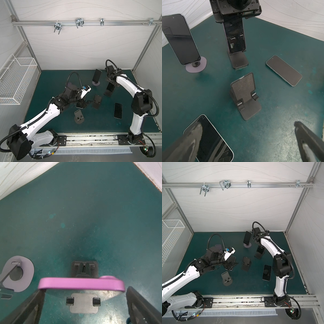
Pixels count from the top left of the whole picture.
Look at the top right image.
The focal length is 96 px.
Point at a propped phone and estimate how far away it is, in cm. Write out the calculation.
Pixel: (178, 37)
Edge pixels: (170, 45), (191, 34)
Apparent span = √((191 - 170)² + (45 - 34)²) = 24 px
Actual span ≈ 7.2 cm
Depth = focal length · actual span / apparent span = 96 · 7.2 / 24 = 28.8 cm
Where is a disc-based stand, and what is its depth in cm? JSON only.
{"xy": [200, 66], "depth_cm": 40.4}
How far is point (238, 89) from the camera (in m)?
0.252
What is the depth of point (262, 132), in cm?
28.9
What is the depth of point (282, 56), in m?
0.453
